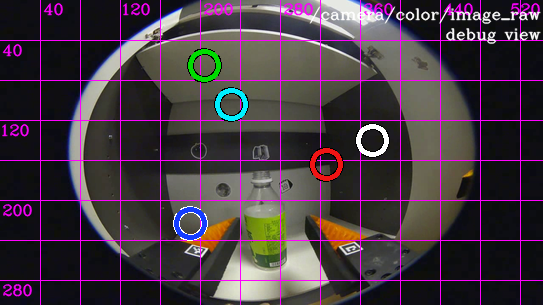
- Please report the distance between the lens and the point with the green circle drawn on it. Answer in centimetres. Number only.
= 19
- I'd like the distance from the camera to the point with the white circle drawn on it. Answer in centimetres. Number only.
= 25
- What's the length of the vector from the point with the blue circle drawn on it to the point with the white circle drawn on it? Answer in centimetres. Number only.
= 53
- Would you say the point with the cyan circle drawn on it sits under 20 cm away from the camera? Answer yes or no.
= no
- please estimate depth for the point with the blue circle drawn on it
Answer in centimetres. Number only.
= 29
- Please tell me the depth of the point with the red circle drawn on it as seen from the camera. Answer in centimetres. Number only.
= 41
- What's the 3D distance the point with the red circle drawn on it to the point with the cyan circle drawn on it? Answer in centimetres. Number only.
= 36
